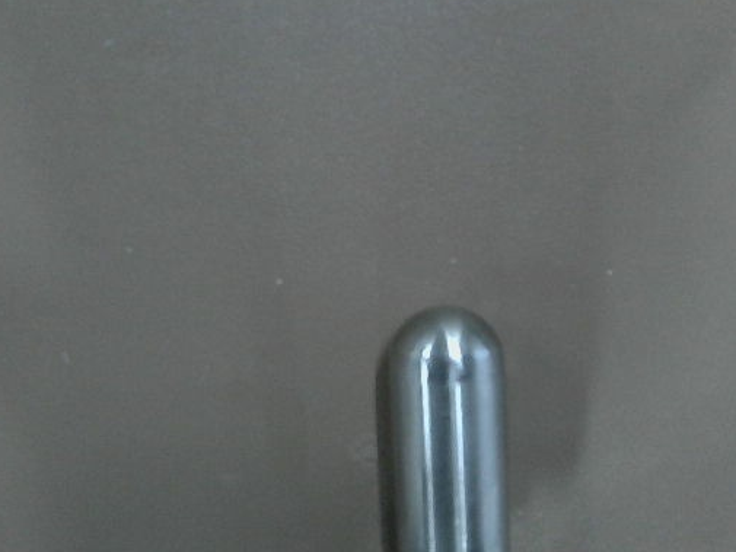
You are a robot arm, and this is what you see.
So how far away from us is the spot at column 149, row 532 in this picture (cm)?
Approximately 16.1 cm
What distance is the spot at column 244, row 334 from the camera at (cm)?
Approximately 15.4 cm
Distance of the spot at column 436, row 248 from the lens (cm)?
Approximately 15.3 cm
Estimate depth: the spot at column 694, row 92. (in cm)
Approximately 15.1 cm
